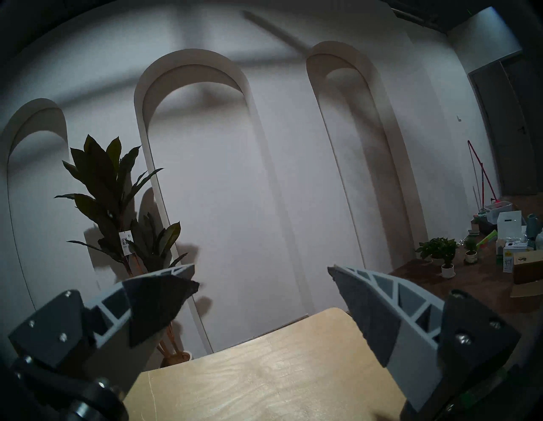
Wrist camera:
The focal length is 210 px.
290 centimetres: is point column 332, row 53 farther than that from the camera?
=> no
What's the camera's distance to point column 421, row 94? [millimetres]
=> 1888 millimetres
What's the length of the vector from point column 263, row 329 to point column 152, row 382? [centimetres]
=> 144.3 centimetres
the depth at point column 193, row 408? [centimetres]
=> 21.6 centimetres
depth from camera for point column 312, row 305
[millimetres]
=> 1476 millimetres
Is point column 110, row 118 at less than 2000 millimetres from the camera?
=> yes
